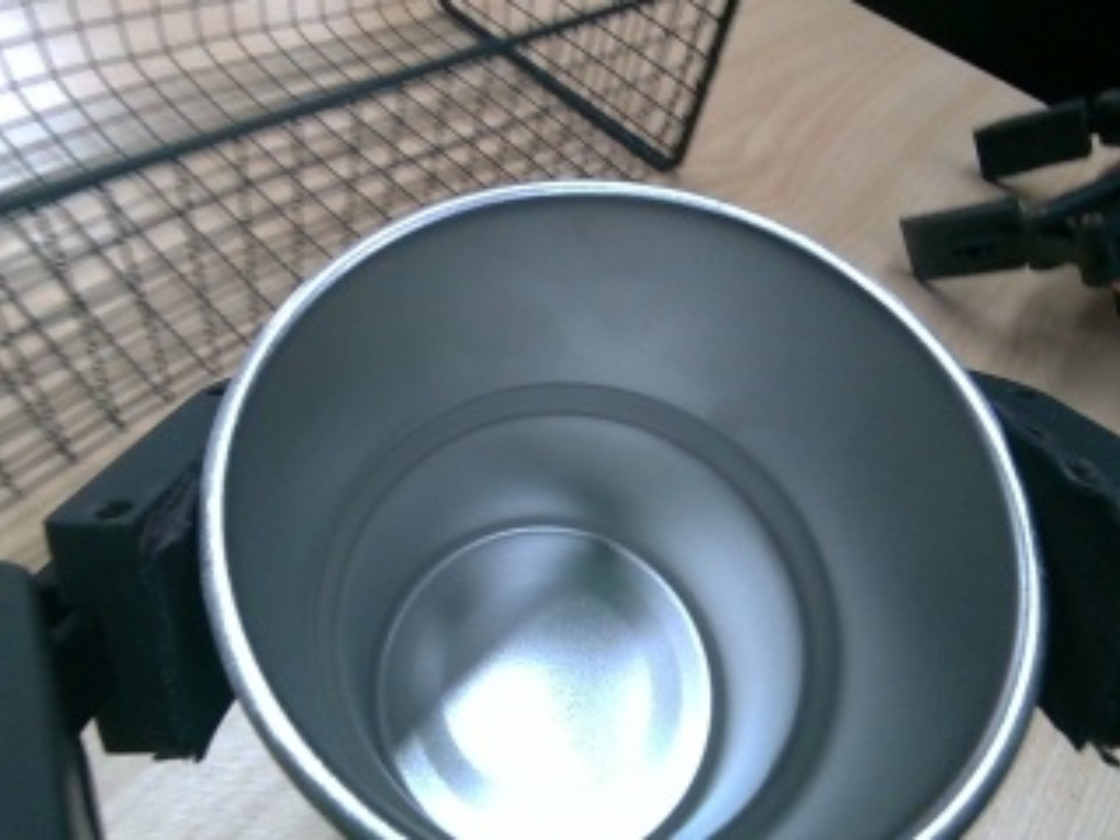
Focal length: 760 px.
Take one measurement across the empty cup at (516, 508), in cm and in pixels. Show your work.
Real size ≈ 7.3 cm
Opposite edges: (204, 506), (1027, 513)
Apparent size = √((1027 − 204)² + (513 − 506)²) = 823 px
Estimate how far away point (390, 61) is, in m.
0.312
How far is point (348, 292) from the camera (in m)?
0.078
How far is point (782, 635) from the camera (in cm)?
10.0
